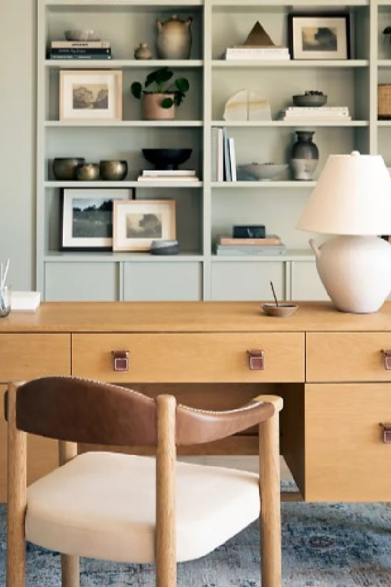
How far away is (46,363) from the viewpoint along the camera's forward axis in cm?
314

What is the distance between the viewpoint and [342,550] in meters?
3.53

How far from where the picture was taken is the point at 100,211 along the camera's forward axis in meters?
5.86

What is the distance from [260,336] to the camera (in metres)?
3.16

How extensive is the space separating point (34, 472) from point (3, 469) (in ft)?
0.38

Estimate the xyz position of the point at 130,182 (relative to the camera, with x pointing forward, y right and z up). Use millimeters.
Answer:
(5670, -339, 582)

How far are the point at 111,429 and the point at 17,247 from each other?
358 cm

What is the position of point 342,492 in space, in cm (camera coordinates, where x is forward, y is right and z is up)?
(318, 43, -59)

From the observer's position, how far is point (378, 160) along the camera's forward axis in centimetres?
335

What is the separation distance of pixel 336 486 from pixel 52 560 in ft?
3.06

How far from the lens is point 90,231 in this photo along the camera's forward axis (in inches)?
230

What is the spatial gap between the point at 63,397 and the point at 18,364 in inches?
36.2

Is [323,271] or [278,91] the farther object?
[278,91]

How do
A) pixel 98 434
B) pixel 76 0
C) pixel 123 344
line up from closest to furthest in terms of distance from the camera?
pixel 98 434, pixel 123 344, pixel 76 0

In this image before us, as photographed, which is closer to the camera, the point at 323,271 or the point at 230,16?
the point at 323,271

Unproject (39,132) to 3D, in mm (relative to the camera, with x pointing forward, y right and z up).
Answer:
(5618, -812, 838)

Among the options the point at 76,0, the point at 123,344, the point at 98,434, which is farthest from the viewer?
the point at 76,0

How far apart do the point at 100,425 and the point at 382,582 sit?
1.42m

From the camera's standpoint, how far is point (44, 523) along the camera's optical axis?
2.36 meters

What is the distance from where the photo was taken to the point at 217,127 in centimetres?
570

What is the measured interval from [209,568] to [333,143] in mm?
3216

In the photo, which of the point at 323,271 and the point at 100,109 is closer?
the point at 323,271

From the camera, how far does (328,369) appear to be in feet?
10.4
